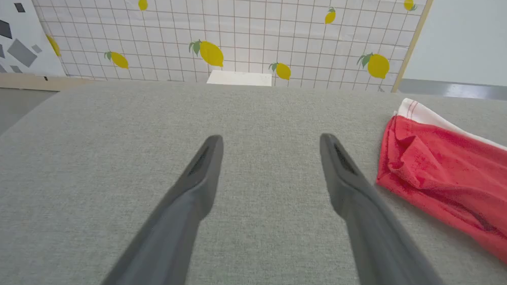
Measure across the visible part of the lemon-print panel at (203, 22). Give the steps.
Real size: about 124.0 cm
Edges: (40, 22), (421, 22)
Size in the image = 421 - 40 = 381 px
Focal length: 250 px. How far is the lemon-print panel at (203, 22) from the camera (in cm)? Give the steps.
Distance from the camera = focal length * real size / size in the image = 250 * 124.0 / 381 = 81.4 cm
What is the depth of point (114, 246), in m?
0.177
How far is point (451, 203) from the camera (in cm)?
19.2
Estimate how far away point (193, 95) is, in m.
0.356
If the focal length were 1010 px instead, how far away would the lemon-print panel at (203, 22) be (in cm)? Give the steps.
Distance from the camera = focal length * real size / size in the image = 1010 * 124.0 / 381 = 328.7 cm
